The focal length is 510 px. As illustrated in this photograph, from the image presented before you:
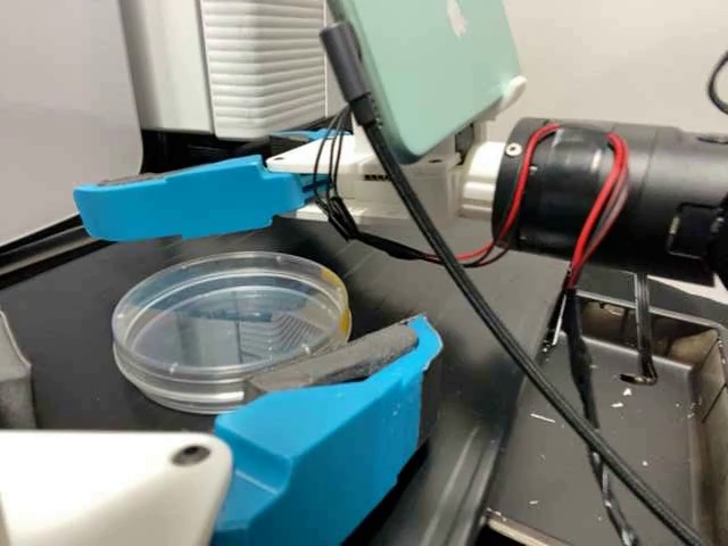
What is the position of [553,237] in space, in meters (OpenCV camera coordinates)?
(0.071, -0.012, 0.189)

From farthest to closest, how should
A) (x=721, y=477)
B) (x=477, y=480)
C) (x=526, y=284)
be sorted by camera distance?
(x=721, y=477) > (x=526, y=284) > (x=477, y=480)

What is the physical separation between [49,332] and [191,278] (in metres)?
0.06

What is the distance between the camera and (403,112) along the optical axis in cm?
14.3

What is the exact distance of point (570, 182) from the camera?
0.586 feet

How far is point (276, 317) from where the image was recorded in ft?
0.69

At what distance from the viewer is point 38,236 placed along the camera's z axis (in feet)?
1.01

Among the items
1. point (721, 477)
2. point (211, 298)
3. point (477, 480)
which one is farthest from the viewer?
point (721, 477)

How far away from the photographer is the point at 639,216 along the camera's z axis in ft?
0.56

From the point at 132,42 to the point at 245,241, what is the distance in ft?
0.56

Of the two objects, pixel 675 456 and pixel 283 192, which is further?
pixel 675 456

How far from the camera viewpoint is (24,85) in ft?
0.91

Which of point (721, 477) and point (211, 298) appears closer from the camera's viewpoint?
point (211, 298)

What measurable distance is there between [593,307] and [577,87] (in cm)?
25.7

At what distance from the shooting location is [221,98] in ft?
1.21

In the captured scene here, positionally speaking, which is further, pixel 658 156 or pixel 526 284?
pixel 526 284

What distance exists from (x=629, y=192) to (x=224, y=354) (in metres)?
0.15

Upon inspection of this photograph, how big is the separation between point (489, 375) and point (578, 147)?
8.9cm

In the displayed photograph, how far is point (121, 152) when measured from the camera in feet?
1.14

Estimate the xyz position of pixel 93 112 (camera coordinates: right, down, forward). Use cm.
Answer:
(-16.6, -9.8, 32.1)

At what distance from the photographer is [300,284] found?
0.23 metres

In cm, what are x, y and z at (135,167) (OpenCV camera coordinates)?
(-15.8, -7.2, 36.2)
